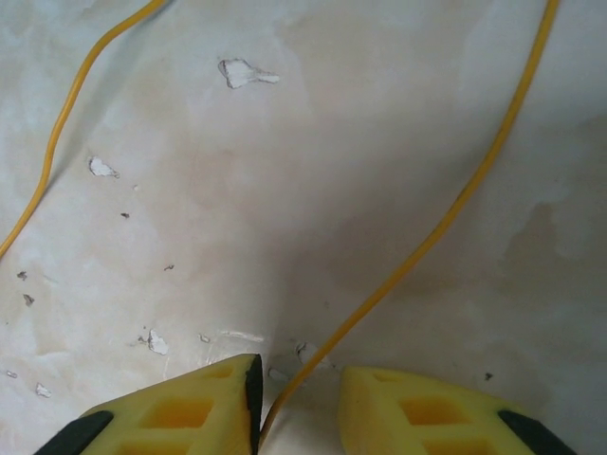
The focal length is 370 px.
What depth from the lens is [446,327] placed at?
80 millimetres

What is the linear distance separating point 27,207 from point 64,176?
0.019 m

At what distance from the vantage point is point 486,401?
67mm

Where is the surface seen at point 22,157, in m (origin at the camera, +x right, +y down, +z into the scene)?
(-0.091, -0.024, 0.120)

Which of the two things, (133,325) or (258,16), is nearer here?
(258,16)

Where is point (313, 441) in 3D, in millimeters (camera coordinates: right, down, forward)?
(2, 53, 93)

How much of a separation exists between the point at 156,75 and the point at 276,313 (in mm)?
71

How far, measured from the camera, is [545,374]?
0.075 m

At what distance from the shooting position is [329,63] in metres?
0.084

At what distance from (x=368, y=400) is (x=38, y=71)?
0.434ft

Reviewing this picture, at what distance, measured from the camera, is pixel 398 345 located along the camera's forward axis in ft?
0.276

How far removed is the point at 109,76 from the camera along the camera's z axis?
105 millimetres

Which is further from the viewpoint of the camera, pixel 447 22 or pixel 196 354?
pixel 196 354

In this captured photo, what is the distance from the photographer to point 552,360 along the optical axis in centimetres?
7.4

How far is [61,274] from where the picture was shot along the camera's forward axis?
118 millimetres

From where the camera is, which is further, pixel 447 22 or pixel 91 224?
pixel 91 224

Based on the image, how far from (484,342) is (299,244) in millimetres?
46
